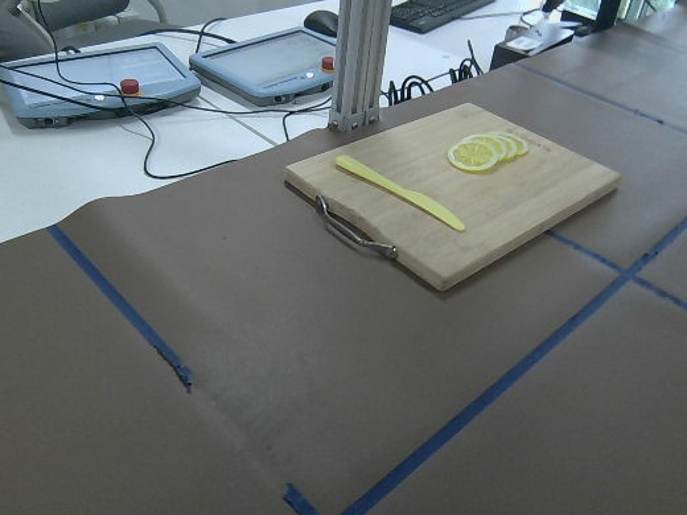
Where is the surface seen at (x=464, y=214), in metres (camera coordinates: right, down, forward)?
(0.125, -0.044, 0.635)

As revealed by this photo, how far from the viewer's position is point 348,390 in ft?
1.52

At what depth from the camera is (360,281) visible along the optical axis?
564mm

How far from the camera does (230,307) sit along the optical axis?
0.52 metres

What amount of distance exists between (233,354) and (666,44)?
1154 mm

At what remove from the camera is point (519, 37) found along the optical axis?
1285 mm

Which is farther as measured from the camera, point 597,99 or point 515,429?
point 597,99

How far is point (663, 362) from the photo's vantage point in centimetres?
51.7

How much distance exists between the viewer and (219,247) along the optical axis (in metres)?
0.58

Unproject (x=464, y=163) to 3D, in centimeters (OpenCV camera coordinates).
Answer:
(14.0, -11.0, 71.3)

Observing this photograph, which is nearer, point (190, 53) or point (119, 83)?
point (119, 83)

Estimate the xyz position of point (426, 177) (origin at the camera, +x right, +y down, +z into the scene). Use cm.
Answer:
(9.2, -8.9, 68.6)

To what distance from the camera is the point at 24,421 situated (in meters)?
0.42

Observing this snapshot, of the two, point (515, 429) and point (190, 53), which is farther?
point (190, 53)

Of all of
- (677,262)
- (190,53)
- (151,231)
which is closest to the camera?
(151,231)

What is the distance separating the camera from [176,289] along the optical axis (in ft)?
1.74

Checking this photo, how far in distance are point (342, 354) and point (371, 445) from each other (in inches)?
3.39

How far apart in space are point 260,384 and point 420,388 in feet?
0.40

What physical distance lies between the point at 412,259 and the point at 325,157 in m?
0.19

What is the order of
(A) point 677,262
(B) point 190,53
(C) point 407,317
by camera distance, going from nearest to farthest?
(C) point 407,317 → (A) point 677,262 → (B) point 190,53

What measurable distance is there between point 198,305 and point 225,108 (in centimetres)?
61.5

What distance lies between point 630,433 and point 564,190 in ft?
1.04

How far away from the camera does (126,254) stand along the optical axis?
56.2cm
